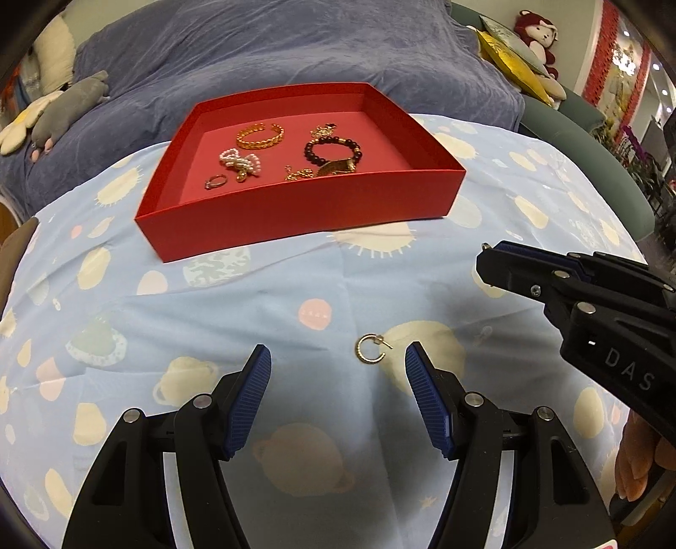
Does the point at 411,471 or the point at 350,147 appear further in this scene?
the point at 350,147

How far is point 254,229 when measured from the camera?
0.170m

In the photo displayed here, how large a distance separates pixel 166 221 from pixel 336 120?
26.4 cm

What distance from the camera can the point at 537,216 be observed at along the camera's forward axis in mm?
225

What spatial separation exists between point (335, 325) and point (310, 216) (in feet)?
0.248

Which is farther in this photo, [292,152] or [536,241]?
[292,152]

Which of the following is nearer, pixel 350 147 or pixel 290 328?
pixel 290 328

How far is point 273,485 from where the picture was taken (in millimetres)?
100

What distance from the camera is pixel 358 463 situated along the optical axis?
0.110 m

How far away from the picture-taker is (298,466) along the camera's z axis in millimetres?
107

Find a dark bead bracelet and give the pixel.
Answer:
(333, 150)

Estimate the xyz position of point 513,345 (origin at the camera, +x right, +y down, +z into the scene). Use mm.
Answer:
(121, 43, 149)

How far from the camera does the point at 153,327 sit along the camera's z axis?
138 millimetres

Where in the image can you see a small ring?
[215,182]

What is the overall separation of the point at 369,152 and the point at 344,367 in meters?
0.226

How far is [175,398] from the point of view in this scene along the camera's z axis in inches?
4.64

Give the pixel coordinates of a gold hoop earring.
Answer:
[369,348]

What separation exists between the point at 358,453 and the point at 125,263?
22.1 cm

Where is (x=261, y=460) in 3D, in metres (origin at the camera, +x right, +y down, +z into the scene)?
(-0.040, 0.090, 0.107)

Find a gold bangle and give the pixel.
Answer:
(260, 136)

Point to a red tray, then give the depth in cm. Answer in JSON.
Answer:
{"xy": [295, 222], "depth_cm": 17.5}

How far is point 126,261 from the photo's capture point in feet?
0.542
